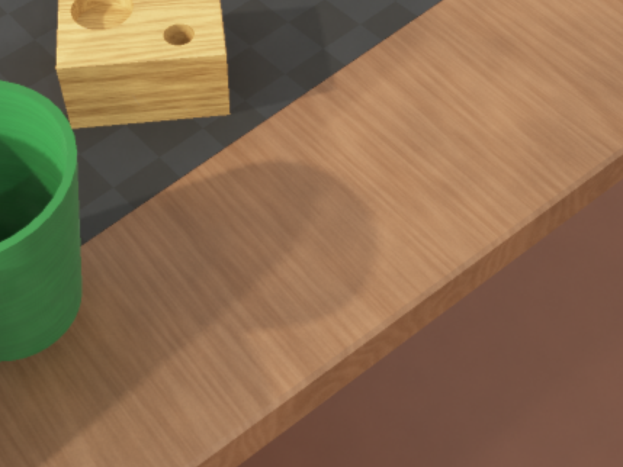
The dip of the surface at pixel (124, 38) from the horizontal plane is 0°.
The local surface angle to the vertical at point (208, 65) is 0°.
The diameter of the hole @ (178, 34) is 0.013 m.
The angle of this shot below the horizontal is 56°.
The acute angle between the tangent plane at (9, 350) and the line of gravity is 8°.
